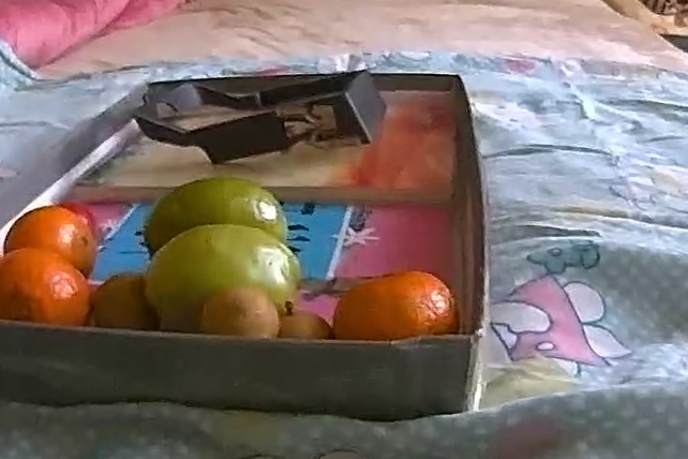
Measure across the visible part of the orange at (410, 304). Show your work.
Actual span ≈ 3.6 cm
Endpoints: (334, 313), (453, 299)
Apparent span = √((453 - 334)² + (313 - 299)²) = 120 px
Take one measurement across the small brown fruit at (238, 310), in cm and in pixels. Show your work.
Actual span ≈ 2.3 cm
Endpoints: (202, 309), (279, 313)
Apparent span = √((279 - 202)² + (313 - 309)²) = 77 px
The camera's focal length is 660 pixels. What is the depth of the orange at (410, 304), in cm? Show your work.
Depth = focal length × actual span / apparent span = 660 × 3.6 / 120 = 19.8 cm
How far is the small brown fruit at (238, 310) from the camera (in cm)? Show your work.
Depth = focal length × actual span / apparent span = 660 × 2.3 / 77 = 19.7 cm
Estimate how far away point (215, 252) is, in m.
0.212
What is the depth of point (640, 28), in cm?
76.6
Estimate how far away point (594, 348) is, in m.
0.220
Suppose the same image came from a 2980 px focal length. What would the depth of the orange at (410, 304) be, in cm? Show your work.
Depth = focal length × actual span / apparent span = 2980 × 3.6 / 120 = 89.4 cm
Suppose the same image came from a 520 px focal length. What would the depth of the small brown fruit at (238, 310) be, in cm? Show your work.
Depth = focal length × actual span / apparent span = 520 × 2.3 / 77 = 15.5 cm
